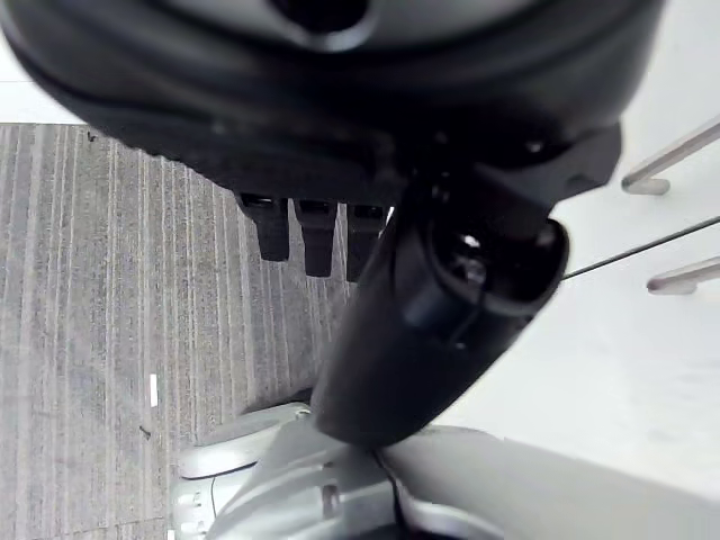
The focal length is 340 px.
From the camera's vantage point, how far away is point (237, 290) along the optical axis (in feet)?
2.010

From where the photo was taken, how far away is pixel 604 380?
0.728 feet

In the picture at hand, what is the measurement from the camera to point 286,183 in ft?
0.224

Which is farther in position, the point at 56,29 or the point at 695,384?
the point at 695,384

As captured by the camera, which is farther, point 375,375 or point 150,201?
point 150,201

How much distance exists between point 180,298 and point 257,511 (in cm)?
60.2

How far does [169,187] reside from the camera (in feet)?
2.039

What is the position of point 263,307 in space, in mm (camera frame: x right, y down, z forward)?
(-202, 45, 616)

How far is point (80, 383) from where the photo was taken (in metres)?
0.529

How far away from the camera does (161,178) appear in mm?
622

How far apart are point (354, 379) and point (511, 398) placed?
1.020 ft

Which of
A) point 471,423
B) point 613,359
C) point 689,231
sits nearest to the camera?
point 689,231

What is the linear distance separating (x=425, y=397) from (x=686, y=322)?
180 mm

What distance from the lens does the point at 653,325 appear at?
187 millimetres

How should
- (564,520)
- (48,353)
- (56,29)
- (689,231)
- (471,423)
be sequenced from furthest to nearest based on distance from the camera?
1. (48,353)
2. (471,423)
3. (689,231)
4. (564,520)
5. (56,29)

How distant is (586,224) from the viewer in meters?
0.216

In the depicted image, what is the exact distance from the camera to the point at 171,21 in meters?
0.040

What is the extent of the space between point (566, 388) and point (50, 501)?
704mm

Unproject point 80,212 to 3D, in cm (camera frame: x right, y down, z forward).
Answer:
(-50.1, -12.0, 58.0)

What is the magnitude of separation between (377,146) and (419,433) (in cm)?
6.0

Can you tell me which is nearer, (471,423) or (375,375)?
(375,375)

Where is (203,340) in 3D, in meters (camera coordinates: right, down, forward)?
(-0.294, 0.098, 0.582)

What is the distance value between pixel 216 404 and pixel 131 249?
0.302 metres
